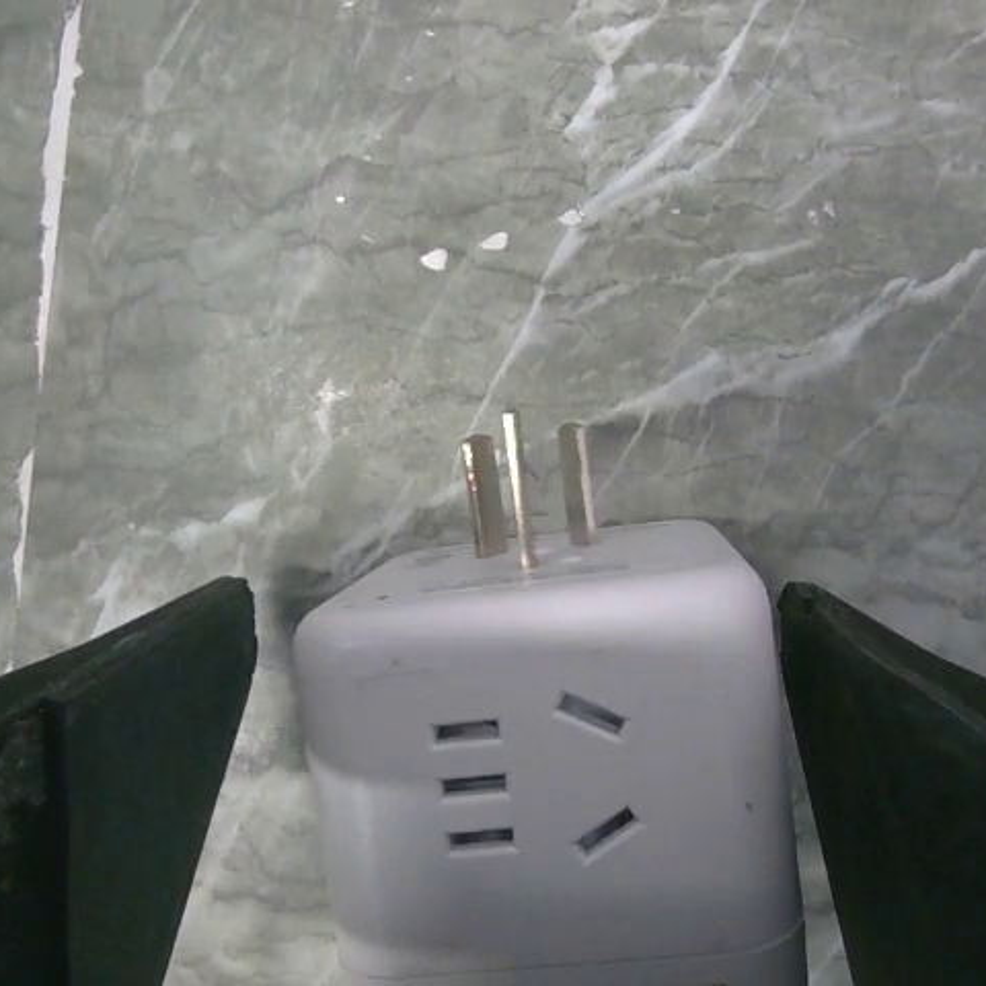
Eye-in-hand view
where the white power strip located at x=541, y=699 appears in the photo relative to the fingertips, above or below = below
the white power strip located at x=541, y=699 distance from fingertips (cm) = 5.0
